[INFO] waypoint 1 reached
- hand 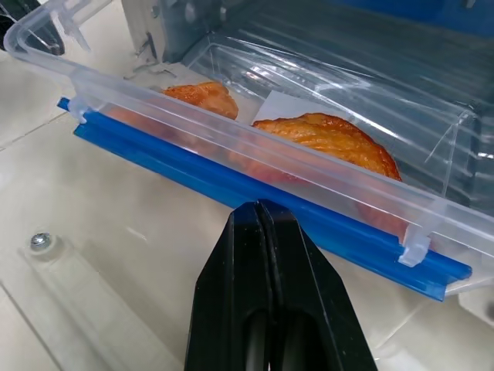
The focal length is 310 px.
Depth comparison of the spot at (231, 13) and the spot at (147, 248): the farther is the spot at (231, 13).
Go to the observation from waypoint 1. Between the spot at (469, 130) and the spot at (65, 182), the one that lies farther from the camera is the spot at (65, 182).
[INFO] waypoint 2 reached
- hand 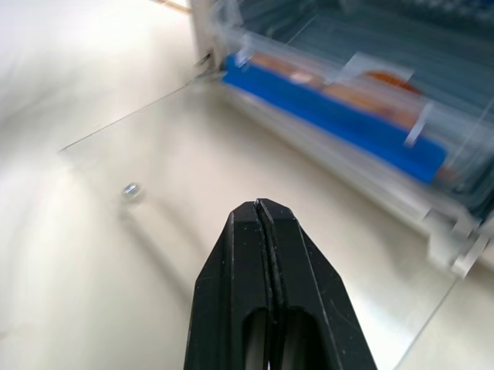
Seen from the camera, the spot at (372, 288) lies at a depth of 17.8cm.
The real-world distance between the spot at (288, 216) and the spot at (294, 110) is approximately 12.7cm.
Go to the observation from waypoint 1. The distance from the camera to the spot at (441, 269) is 9.2cm.
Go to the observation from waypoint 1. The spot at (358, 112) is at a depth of 18.5cm.
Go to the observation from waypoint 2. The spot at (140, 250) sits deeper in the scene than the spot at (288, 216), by 13.0cm.
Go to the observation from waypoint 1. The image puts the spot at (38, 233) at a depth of 18.0cm.
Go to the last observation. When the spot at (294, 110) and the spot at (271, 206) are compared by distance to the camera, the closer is the spot at (271, 206).
